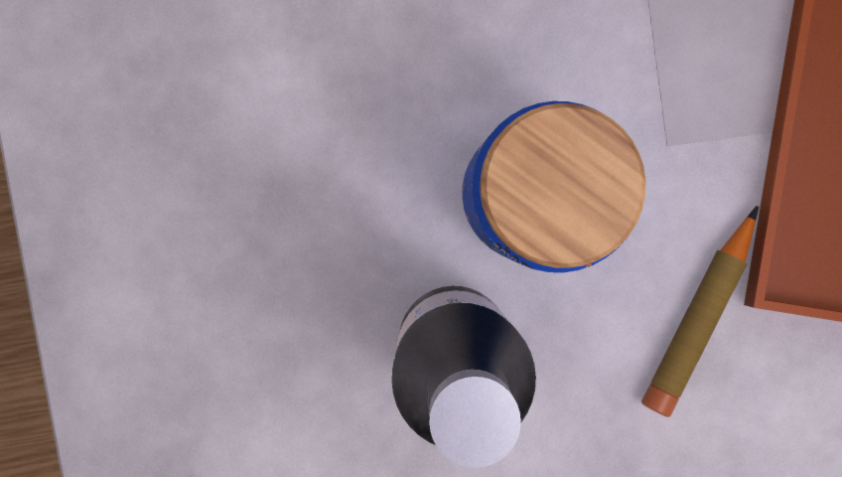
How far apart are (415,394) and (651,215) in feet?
0.72

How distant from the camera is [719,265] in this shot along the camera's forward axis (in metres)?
0.57

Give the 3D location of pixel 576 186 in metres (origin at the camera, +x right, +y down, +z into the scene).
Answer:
(0.064, -0.021, 0.439)

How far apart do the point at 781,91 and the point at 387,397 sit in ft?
0.88

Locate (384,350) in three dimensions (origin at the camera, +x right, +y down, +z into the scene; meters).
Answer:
(-0.020, 0.061, 0.582)

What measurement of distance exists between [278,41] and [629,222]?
236mm

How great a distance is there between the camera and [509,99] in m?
0.58

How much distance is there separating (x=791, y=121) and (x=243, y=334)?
0.31 meters

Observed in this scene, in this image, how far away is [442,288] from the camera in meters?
0.57

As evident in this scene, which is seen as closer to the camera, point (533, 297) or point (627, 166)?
point (627, 166)

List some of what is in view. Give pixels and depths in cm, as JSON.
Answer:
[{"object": "marker", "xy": [700, 320], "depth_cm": 56.5}]

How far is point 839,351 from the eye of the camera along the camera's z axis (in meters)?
0.58

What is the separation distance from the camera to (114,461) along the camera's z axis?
58.3cm

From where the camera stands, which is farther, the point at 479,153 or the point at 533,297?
the point at 533,297

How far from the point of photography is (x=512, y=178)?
439mm

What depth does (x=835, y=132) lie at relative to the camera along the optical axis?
1.888 feet

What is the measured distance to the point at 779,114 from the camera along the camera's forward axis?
0.57 meters
